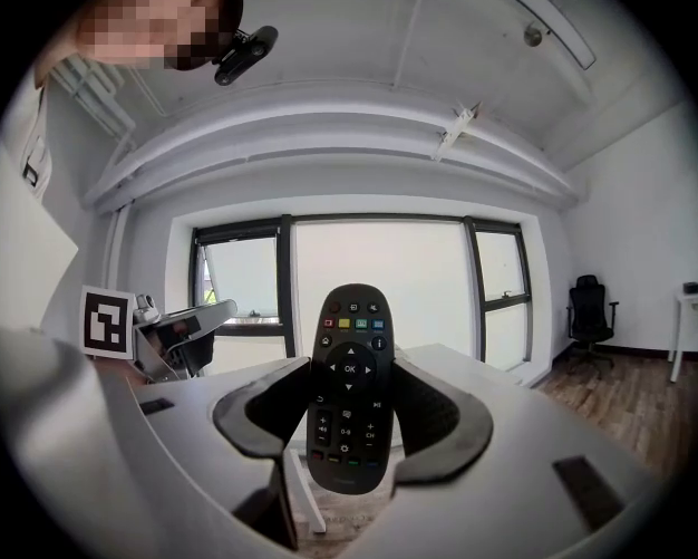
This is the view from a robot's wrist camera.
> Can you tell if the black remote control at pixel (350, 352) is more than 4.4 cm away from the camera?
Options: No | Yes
Yes
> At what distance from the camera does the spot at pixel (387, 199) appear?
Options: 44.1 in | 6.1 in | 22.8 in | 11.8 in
44.1 in
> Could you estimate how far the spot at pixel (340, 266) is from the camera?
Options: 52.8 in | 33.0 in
52.8 in
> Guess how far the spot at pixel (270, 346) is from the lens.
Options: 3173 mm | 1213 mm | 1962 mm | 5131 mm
1213 mm
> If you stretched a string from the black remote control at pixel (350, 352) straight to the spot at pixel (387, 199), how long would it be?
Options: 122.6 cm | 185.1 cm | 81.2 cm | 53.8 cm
122.6 cm
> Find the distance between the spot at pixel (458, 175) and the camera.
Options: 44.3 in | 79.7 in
44.3 in
